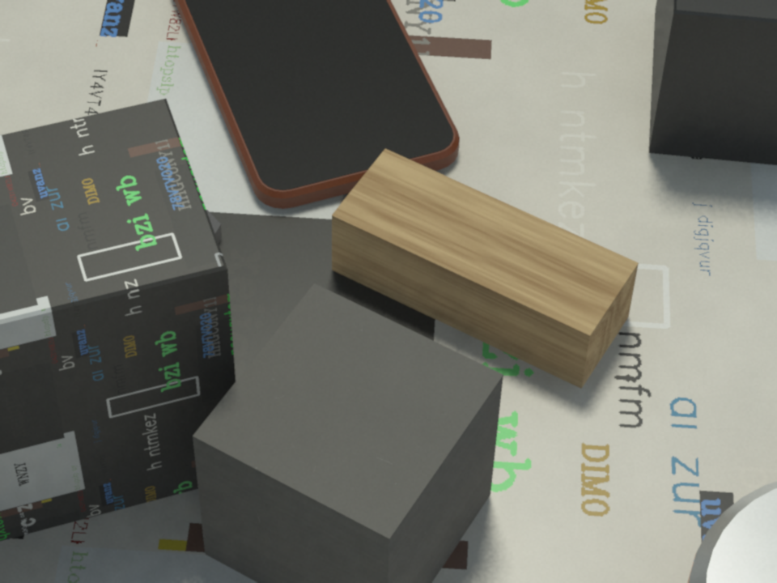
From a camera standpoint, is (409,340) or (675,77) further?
(675,77)

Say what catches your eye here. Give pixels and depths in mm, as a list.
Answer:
- cube (346, 451): 509 mm

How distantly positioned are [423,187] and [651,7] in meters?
0.137

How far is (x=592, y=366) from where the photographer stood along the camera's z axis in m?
0.594

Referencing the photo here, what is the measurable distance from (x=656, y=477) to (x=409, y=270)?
95mm

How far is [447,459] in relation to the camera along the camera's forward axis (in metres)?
0.511

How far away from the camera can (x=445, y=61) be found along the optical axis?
677mm

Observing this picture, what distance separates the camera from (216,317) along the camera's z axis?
20.11 inches

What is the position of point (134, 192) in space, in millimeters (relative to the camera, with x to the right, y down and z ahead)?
(-65, -25, 512)

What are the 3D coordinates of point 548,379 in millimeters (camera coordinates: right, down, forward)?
(48, 26, 596)

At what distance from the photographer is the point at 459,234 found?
59.6 centimetres

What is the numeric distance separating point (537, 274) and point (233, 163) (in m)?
0.117

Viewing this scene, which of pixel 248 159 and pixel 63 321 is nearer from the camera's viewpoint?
pixel 63 321

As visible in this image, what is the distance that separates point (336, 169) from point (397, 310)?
0.178ft

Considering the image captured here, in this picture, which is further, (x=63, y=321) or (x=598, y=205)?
(x=598, y=205)

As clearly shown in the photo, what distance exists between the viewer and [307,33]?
673 millimetres

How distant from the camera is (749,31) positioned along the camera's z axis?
60.5 cm

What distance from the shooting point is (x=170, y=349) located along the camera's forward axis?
515mm
